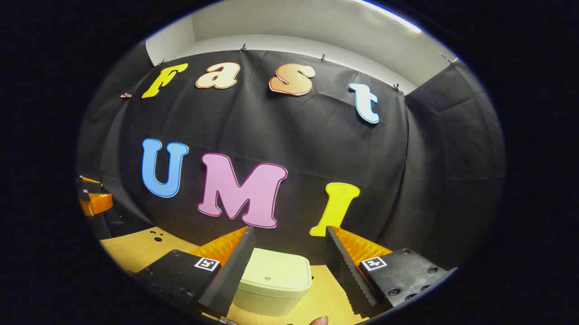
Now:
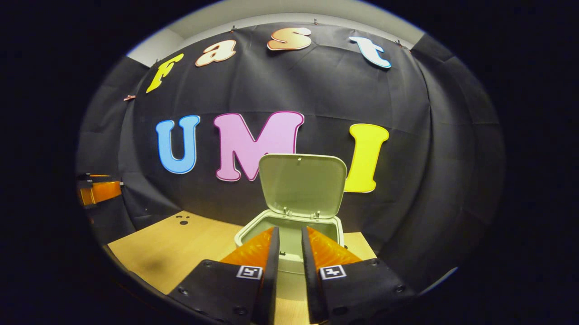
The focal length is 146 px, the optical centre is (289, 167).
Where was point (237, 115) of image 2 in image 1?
[225, 157]
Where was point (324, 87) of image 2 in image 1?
[311, 144]
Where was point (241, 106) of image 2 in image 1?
[231, 148]
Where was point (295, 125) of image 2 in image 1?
[278, 178]
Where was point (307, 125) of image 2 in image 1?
[289, 178]
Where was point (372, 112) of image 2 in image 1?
[349, 171]
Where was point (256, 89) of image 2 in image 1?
[248, 134]
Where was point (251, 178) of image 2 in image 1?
[231, 217]
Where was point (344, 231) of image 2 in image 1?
[311, 264]
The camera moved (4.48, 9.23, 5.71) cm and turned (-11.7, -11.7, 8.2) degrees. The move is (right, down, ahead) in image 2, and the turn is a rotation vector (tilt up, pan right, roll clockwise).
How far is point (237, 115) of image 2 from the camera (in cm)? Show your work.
In image 1: (225, 157)
Lens distortion: too large to triangulate
Estimated depth ≈ 47.5 cm
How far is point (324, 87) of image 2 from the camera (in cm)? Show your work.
In image 1: (311, 144)
Lens distortion: too large to triangulate
Estimated depth ≈ 42.5 cm
